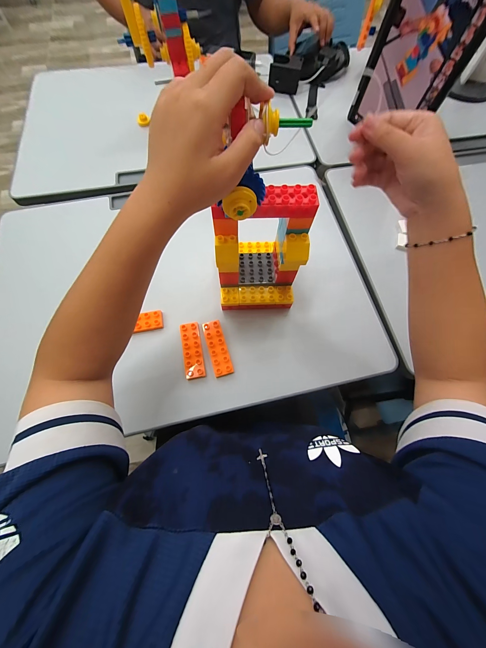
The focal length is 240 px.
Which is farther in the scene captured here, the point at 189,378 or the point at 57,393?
the point at 189,378

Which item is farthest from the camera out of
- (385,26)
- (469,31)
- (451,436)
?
(385,26)

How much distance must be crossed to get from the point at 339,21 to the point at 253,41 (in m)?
1.560

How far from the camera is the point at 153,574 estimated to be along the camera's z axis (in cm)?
15.9

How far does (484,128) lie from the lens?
0.624 m

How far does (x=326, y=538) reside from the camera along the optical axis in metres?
0.179

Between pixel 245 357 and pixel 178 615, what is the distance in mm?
298

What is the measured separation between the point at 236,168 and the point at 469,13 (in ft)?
1.803

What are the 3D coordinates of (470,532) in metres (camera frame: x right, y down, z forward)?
(0.159, 0.146, 0.168)

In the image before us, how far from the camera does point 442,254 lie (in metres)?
0.253

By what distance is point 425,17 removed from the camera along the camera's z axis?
42.1 cm

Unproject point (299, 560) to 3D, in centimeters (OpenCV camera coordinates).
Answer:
(3.8, 16.1, 16.4)

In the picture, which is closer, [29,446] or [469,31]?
[29,446]

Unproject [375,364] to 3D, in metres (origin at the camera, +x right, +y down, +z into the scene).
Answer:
(0.217, 0.066, 0.395)

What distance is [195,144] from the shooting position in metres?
0.177

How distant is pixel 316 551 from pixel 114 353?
10.03 inches

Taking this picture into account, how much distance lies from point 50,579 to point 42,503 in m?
0.046

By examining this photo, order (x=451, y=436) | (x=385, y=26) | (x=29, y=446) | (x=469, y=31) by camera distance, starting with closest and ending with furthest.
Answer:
1. (x=29, y=446)
2. (x=451, y=436)
3. (x=469, y=31)
4. (x=385, y=26)

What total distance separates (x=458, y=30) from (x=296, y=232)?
1.535 feet

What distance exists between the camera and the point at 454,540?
166mm

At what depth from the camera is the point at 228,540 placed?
0.587ft

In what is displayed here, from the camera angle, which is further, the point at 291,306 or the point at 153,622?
the point at 291,306

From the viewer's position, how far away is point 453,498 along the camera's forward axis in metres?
0.195
